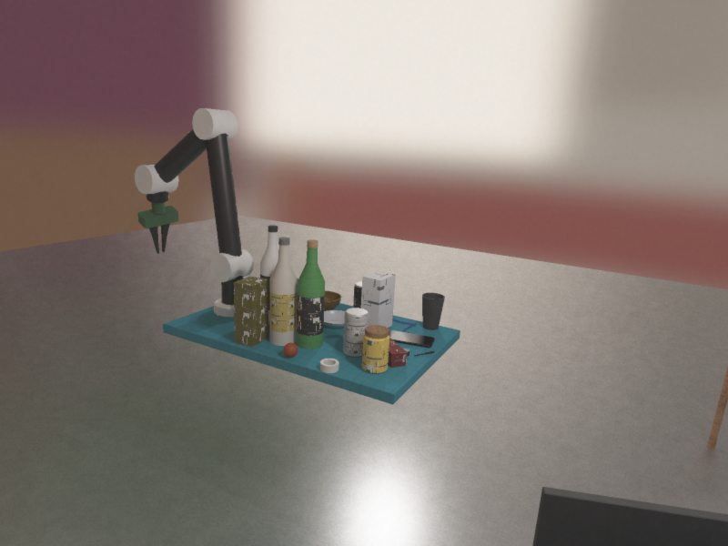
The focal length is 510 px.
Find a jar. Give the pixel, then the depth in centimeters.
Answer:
(375,348), 126.2 centimeters

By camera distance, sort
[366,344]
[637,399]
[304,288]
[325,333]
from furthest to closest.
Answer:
[637,399] > [325,333] > [304,288] > [366,344]

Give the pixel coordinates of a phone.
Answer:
(411,338)

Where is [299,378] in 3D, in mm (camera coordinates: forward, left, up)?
(2584, 328, -537)

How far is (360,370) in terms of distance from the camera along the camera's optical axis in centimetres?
130.0

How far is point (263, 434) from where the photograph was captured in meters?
2.084

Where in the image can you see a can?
(354,331)

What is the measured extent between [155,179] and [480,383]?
185.0cm

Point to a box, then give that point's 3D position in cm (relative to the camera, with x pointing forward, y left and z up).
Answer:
[250, 310], at (137.9, 30.9, -10.3)

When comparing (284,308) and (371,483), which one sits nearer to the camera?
(284,308)

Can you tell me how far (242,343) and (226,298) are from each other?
0.262m

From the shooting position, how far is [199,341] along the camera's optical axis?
1477 millimetres

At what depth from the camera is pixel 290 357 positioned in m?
1.342

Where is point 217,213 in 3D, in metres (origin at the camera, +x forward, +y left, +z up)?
(1.572, 0.454, 0.185)

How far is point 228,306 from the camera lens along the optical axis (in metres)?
1.619

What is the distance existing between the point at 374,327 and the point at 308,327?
20.9cm

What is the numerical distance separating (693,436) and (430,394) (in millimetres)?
1169

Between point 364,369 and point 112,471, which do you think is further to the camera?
point 112,471

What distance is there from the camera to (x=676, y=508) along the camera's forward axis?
61.5 cm

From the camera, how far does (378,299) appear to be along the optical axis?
152.5 centimetres

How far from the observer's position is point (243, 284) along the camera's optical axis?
1.369m
